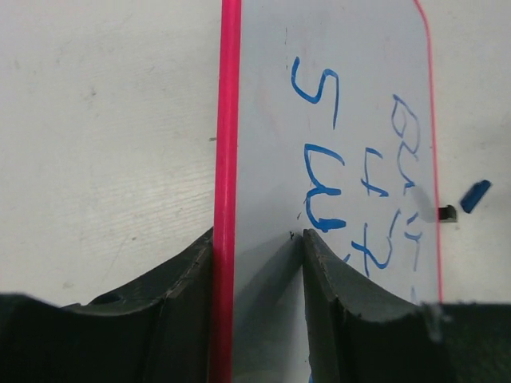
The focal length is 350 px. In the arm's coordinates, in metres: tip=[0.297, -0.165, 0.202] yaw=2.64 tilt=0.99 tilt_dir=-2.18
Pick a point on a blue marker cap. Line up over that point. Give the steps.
Blue marker cap: at (471, 199)
Where the gripper would land: (264, 234)
Offset right in the image ≈ 0.248 m
Offset up in the image ≈ 0.034 m
Image right, in the arm's axes = (cos(yaw), sin(yaw)) = (cos(2.64), sin(2.64)) = (-0.877, 0.481)
Image up, in the arm's axes = (-sin(yaw), cos(yaw)) = (-0.481, -0.877)
Move = offset right × image right + offset up × image up = 0.248 × (-0.877, 0.481) + 0.034 × (-0.481, -0.877) = (-0.234, 0.089) m
Goal = tip + move = (0.297, -0.165) + (-0.234, 0.089) = (0.063, -0.076) m
Length of the move = √((-0.234)² + 0.089²) = 0.250 m
Lined up before the move (within 0.02 m)? 0.250 ≥ 0.02, so no
